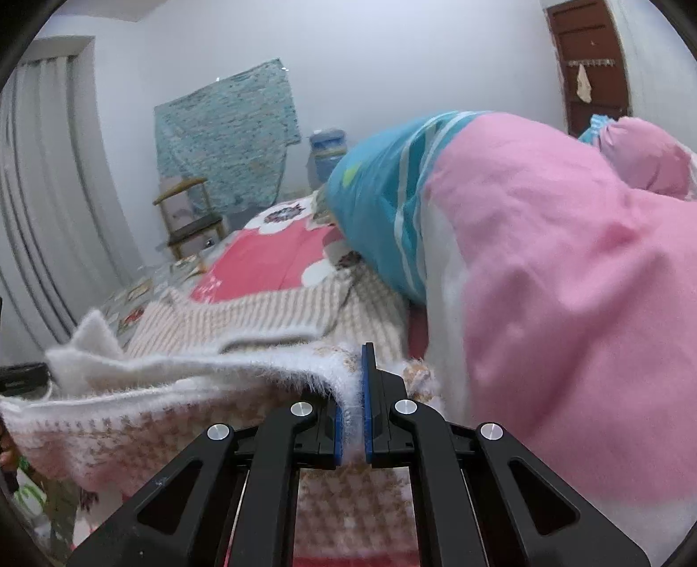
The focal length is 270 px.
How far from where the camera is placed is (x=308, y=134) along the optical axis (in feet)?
5.757

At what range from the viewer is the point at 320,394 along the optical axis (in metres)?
0.088

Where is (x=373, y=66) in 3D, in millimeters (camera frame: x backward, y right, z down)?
(-1450, 162, -1510)

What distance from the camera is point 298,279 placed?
1.728 feet

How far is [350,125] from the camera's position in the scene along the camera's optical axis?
1.726 m

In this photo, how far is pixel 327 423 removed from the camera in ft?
0.245

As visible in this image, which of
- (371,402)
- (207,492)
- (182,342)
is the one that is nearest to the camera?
(207,492)

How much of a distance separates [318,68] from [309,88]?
16.8 centimetres

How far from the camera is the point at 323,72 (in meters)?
1.465

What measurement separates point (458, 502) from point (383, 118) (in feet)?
6.808

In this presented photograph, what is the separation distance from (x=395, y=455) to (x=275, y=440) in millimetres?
33

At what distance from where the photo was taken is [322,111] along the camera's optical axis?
5.429 ft

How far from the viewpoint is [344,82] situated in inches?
59.93

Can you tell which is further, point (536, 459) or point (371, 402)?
point (371, 402)

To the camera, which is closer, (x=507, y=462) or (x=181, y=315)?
(x=507, y=462)

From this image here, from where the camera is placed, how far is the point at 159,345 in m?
0.356

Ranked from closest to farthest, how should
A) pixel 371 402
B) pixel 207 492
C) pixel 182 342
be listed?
pixel 207 492 < pixel 371 402 < pixel 182 342

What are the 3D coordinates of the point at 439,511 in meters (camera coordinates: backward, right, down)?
(-0.040, 0.019, 0.047)

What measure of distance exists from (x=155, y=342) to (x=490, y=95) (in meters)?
2.391

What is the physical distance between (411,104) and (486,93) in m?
0.633

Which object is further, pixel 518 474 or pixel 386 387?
pixel 386 387

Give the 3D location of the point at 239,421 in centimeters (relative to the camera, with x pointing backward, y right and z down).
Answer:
(-11.2, -5.3, 6.6)

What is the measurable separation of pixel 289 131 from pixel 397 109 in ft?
2.579
